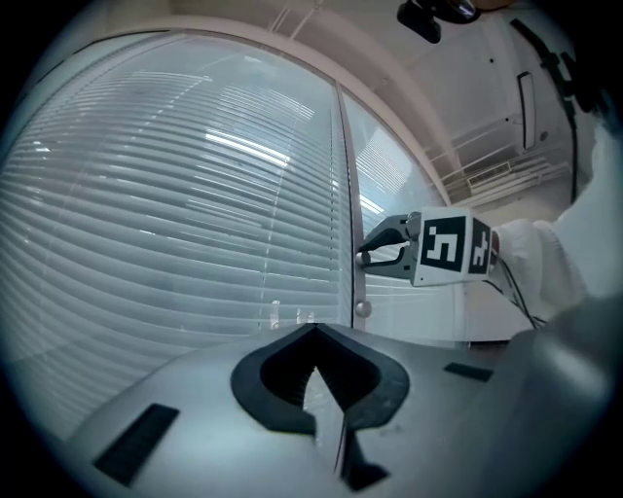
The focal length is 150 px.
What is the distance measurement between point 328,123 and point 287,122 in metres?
0.185

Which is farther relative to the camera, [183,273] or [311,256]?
[311,256]

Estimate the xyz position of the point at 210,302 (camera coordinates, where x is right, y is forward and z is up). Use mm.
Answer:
(-128, 158, -66)

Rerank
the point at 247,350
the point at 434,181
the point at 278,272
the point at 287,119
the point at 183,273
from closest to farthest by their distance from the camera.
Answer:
1. the point at 247,350
2. the point at 183,273
3. the point at 278,272
4. the point at 287,119
5. the point at 434,181

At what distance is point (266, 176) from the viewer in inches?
9.59

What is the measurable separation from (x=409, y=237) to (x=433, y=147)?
3.633 meters

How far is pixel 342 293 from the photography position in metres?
0.263

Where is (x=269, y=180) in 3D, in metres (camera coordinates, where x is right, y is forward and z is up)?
(-0.078, 0.245, 0.125)

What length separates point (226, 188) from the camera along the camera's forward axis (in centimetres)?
20.1

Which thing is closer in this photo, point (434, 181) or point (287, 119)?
point (287, 119)

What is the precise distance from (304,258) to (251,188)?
14.8 cm

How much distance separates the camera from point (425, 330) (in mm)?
464

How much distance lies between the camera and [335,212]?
0.308 meters

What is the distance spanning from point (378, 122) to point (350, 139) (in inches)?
36.40

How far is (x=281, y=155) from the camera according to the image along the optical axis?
274 millimetres

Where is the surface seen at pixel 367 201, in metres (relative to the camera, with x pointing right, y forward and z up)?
(0.158, 0.399, 0.138)

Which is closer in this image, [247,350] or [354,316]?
[247,350]

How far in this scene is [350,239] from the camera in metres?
0.300

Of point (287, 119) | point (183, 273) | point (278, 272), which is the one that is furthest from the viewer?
point (287, 119)

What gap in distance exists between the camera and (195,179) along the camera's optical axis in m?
0.176

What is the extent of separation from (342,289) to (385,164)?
0.666 meters

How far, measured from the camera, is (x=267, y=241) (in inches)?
8.58

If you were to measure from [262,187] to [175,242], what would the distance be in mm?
159
